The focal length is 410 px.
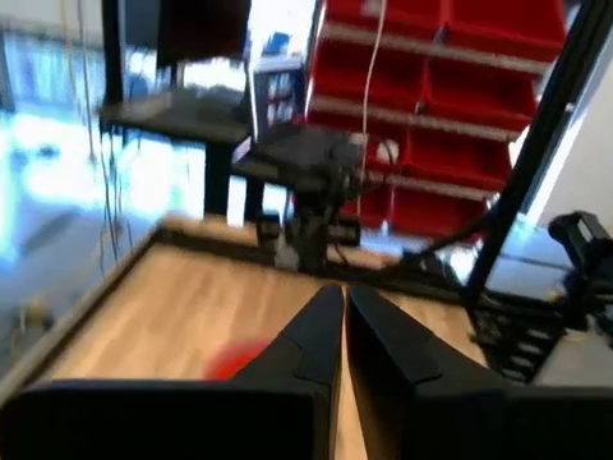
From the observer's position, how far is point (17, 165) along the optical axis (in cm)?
307.8

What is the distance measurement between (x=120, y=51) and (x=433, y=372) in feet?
5.087

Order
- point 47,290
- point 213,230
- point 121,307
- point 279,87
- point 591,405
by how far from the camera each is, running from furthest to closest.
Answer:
point 47,290, point 279,87, point 213,230, point 121,307, point 591,405

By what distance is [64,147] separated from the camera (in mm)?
3341

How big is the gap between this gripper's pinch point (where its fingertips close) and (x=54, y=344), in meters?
0.736

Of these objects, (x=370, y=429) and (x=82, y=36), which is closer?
(x=370, y=429)

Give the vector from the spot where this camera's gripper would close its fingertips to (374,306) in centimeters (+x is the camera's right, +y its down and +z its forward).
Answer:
(0.6, -0.4, -2.1)

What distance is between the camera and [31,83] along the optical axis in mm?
3366

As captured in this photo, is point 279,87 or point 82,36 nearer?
point 279,87

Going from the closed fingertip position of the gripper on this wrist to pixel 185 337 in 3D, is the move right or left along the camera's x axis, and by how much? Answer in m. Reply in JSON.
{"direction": "left", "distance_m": 0.227}

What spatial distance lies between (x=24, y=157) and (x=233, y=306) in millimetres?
3139

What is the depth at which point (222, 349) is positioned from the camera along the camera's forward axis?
72.8 cm

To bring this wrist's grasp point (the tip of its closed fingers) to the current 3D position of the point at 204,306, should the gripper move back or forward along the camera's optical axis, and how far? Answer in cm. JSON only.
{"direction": "forward", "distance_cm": 71.3}

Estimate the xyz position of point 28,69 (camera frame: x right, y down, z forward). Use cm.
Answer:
(-226.1, -130.4, 331.3)

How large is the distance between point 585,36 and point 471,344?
0.584m

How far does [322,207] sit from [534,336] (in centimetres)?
56.8

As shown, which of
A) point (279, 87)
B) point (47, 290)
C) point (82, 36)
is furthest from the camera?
point (82, 36)

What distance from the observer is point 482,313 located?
0.933 metres

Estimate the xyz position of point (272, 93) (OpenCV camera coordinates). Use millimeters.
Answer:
(-102, -407, 1241)

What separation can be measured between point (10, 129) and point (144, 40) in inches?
114.06

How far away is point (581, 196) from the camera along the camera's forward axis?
2.641 m

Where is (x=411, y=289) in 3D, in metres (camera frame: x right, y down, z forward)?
(0.242, 0.137, 0.952)

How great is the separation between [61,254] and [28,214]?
21.02 inches

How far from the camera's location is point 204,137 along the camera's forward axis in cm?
122.4

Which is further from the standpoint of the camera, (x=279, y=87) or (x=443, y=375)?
(x=279, y=87)

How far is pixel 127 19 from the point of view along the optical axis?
1.351m

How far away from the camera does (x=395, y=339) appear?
7.3 cm
